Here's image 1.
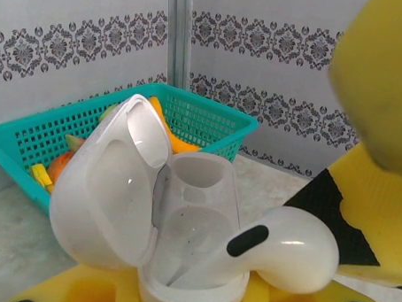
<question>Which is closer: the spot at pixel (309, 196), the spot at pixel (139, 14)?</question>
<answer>spot at pixel (309, 196)</answer>
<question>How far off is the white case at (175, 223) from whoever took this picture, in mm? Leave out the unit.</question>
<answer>78</answer>
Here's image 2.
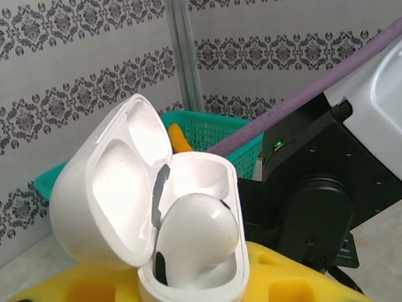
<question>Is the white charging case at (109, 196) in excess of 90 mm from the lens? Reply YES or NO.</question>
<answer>NO</answer>
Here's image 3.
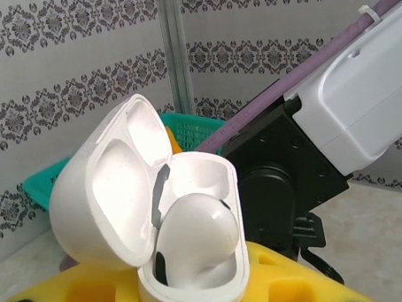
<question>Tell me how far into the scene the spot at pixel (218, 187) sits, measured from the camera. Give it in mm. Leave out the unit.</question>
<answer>90</answer>
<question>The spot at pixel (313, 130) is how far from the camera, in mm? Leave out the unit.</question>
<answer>183</answer>
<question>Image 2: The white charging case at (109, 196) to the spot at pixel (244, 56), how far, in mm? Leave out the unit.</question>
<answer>716</answer>
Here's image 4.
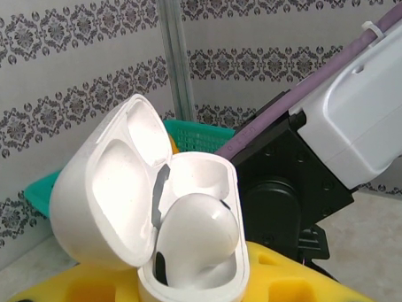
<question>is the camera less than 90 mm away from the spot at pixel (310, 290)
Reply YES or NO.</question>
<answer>YES</answer>
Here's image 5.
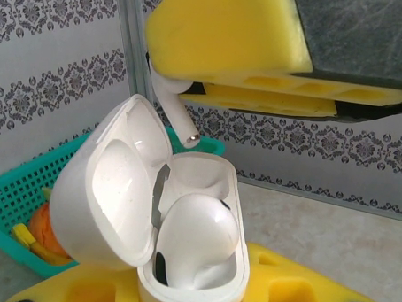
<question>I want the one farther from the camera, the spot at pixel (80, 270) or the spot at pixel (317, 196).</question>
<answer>spot at pixel (317, 196)</answer>
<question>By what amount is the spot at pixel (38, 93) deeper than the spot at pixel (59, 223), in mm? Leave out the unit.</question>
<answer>521</answer>
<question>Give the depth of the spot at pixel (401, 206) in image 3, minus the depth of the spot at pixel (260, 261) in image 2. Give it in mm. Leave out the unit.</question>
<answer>474</answer>
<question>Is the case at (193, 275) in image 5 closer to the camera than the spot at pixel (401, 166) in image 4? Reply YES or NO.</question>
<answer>YES</answer>
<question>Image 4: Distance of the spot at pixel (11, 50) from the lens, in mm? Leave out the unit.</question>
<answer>518</answer>
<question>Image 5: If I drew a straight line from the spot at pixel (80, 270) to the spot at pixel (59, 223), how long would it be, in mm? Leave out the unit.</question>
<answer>19</answer>
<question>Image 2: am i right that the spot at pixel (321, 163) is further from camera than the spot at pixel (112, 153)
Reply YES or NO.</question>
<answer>YES</answer>
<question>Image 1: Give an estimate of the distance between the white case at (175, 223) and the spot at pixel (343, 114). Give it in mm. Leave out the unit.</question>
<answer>602</answer>
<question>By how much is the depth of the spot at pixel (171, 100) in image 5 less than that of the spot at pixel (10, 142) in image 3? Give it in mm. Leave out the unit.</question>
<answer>443</answer>
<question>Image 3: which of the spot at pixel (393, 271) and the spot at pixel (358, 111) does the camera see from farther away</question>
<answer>spot at pixel (393, 271)</answer>
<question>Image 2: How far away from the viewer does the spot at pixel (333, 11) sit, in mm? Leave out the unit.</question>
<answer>602</answer>
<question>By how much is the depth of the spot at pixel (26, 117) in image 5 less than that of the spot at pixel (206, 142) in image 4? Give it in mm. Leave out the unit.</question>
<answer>144</answer>
